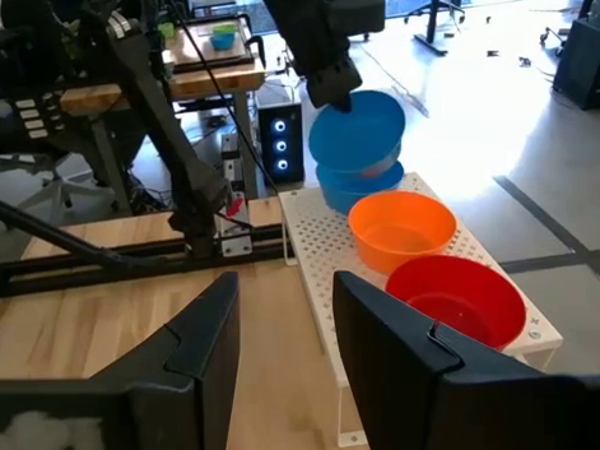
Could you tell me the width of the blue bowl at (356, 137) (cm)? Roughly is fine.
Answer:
The blue bowl at (356, 137): about 11 cm.
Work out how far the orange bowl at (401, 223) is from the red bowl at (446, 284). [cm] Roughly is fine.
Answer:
roughly 11 cm
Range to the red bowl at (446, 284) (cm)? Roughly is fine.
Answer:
The camera is 43 cm from the red bowl at (446, 284).
